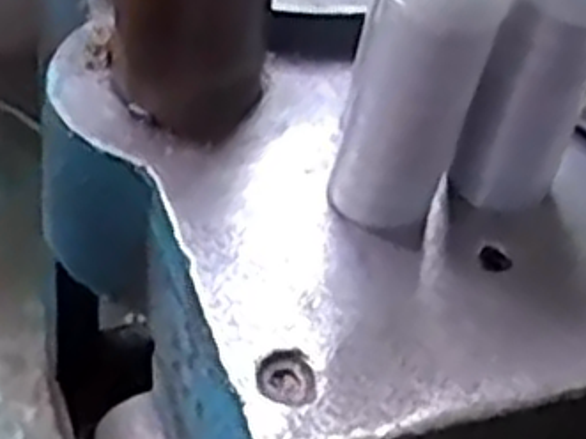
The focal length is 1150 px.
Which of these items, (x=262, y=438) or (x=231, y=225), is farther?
(x=231, y=225)

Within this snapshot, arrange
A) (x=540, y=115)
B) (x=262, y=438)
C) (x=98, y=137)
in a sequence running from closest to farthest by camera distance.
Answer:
(x=262, y=438) < (x=540, y=115) < (x=98, y=137)

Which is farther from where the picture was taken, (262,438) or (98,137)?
(98,137)

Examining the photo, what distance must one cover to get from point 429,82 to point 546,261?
99 millimetres

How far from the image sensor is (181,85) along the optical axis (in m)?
0.463

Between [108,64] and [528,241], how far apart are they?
19.3cm

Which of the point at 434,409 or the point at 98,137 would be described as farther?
the point at 98,137

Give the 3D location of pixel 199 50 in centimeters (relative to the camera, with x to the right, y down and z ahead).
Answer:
(-3.7, -6.7, 45.2)

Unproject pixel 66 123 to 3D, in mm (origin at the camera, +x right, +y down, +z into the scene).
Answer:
(-94, -40, 475)

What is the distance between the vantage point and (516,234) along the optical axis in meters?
0.455

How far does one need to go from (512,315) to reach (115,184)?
166mm

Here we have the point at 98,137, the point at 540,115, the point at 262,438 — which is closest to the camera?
the point at 262,438

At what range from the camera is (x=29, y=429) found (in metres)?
0.887

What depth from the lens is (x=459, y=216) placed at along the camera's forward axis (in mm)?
468

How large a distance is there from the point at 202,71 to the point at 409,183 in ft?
0.310

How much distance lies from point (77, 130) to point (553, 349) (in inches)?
8.13

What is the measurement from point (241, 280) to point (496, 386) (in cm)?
9.7

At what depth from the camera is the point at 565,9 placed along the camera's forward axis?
0.383 meters

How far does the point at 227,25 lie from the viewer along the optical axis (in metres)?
0.447

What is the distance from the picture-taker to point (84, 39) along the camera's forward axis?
0.513 meters

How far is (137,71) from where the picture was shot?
465mm

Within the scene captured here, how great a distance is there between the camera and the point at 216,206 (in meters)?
0.450

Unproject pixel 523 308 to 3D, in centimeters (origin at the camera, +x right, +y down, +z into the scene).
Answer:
(8.6, 3.3, 43.9)
